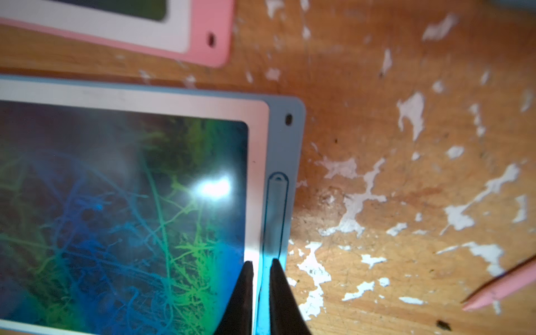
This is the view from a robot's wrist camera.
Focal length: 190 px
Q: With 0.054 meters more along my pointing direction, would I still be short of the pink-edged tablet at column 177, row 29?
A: no
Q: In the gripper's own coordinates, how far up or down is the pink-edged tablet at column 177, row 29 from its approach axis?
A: up 0.100 meters
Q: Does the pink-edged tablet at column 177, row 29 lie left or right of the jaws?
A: left
